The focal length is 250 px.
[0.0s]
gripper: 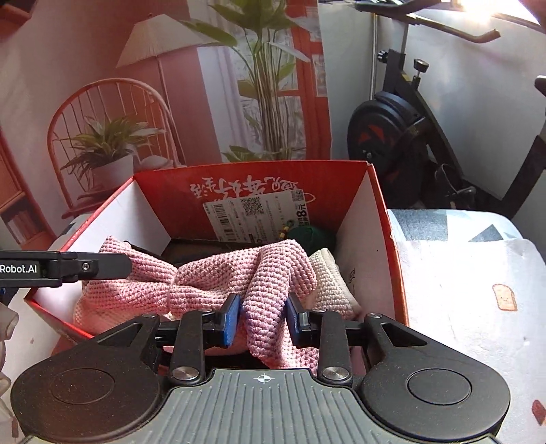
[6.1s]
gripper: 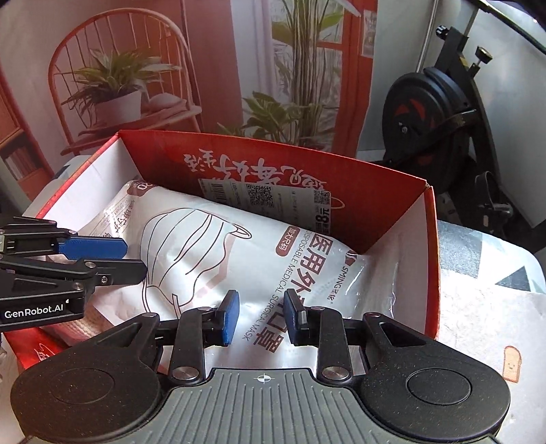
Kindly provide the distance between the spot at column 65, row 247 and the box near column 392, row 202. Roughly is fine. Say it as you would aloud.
Twenty-five centimetres
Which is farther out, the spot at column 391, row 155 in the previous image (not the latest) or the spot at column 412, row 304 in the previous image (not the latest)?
The spot at column 391, row 155 in the previous image (not the latest)
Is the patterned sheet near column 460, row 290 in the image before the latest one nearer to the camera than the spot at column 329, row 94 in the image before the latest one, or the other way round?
The patterned sheet near column 460, row 290 in the image before the latest one
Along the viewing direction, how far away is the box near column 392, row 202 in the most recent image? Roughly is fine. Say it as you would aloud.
Eighteen centimetres
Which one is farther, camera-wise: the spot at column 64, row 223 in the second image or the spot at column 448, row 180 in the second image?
The spot at column 448, row 180 in the second image
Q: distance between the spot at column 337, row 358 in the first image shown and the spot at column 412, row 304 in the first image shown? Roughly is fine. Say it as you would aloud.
Twenty-four centimetres
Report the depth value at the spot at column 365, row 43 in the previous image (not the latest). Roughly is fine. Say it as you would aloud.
Ninety centimetres
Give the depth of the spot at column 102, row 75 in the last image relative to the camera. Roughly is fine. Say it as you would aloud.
Forty-six centimetres
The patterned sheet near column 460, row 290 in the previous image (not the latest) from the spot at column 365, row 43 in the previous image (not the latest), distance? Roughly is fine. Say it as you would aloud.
One hundred twenty-four centimetres
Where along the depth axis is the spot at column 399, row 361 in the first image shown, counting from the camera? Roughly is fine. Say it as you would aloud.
Six centimetres
